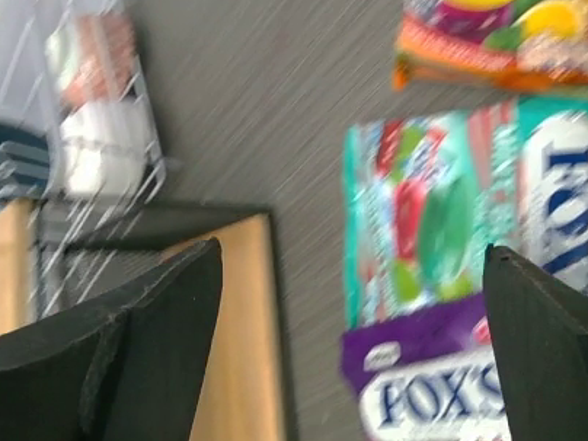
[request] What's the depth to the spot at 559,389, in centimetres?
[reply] The depth is 9.1 cm.
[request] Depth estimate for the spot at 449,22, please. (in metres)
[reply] Approximately 0.257 m.
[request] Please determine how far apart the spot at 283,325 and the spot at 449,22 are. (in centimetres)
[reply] Estimated: 23.3 cm.
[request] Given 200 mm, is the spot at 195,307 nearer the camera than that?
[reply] yes
